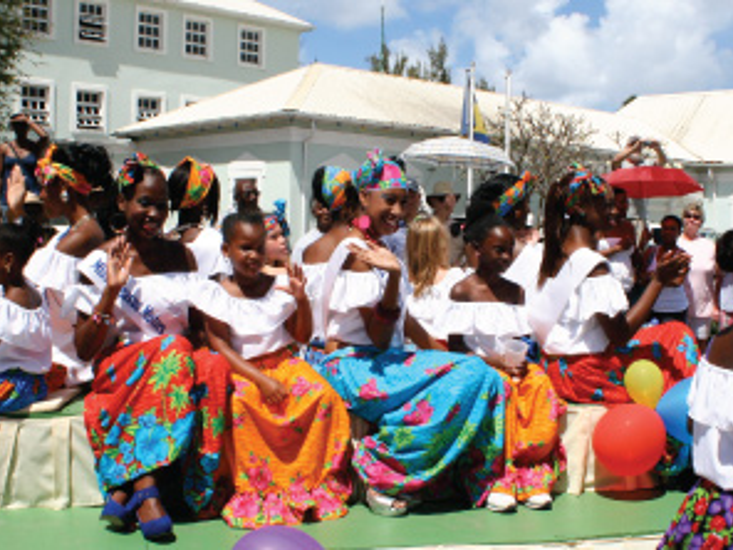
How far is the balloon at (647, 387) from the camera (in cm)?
487.1
